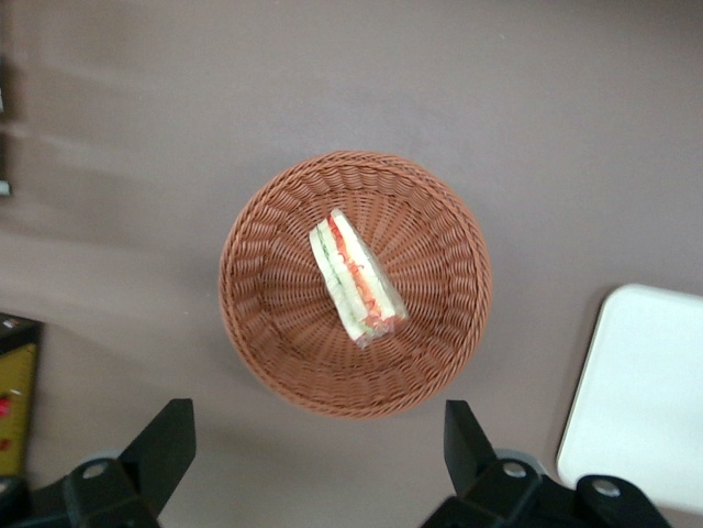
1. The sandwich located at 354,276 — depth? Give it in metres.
Around 0.412 metres
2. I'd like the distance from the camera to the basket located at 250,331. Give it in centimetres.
Around 48.3 centimetres
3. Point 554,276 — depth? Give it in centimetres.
Around 51.0 centimetres
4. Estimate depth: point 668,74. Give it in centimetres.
Around 47.6 centimetres
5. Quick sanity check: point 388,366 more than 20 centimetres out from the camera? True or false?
True
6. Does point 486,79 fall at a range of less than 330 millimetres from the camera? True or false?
False
